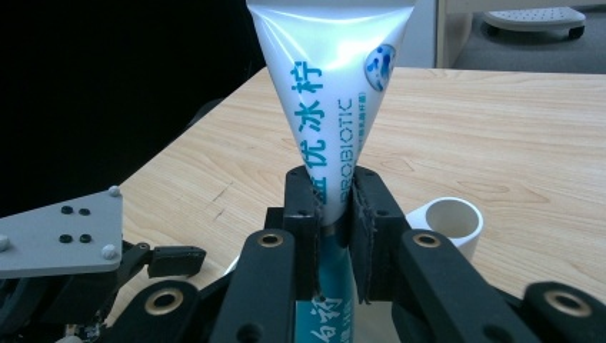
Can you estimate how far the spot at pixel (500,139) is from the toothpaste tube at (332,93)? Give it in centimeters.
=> 27.1 cm
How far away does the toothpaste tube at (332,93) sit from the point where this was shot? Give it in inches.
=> 2.9 in
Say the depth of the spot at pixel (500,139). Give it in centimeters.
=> 28.1 cm
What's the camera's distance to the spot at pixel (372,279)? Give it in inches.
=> 3.1 in
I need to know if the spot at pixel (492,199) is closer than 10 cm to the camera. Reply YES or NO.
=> NO
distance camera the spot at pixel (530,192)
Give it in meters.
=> 0.234 m
